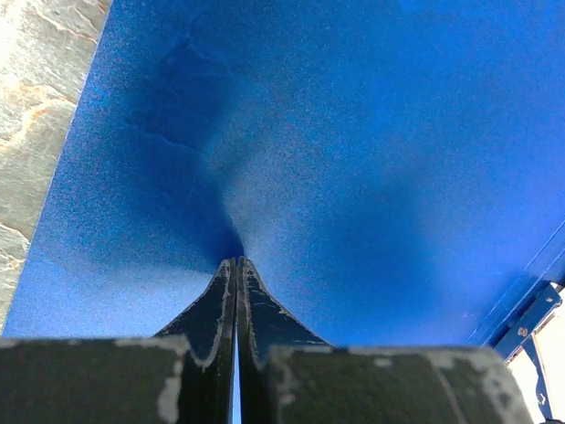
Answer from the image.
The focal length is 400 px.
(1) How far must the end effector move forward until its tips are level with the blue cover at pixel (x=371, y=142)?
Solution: Around 3.3 cm to go.
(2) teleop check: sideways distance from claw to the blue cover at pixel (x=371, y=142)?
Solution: Should be 4.9 cm right.
